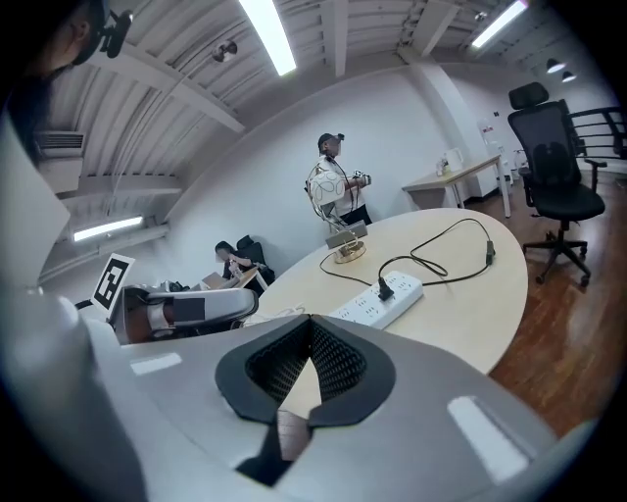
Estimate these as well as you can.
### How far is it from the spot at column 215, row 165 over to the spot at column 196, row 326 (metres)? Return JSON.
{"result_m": 2.92}

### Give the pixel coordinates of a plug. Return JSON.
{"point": [385, 289]}

